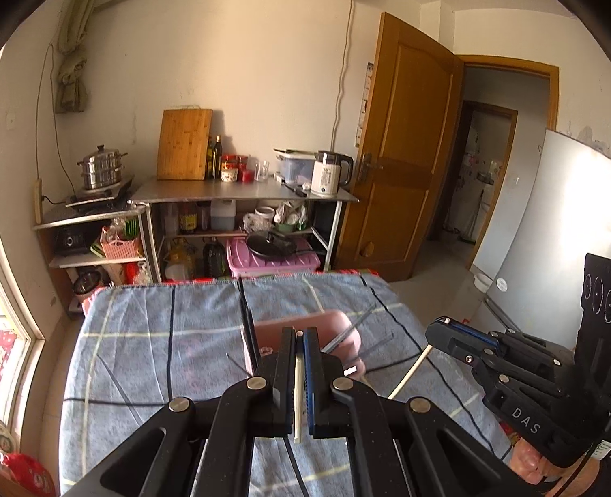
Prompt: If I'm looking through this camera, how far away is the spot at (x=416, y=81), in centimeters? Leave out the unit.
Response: 119.9

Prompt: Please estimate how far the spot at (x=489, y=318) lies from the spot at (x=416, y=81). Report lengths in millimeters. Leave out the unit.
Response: 1405

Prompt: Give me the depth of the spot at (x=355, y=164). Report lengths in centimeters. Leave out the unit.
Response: 143.3

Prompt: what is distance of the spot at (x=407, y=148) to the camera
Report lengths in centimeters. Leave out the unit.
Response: 143.3

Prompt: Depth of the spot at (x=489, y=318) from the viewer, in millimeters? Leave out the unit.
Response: 823

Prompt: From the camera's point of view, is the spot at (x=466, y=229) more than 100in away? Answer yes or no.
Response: Yes

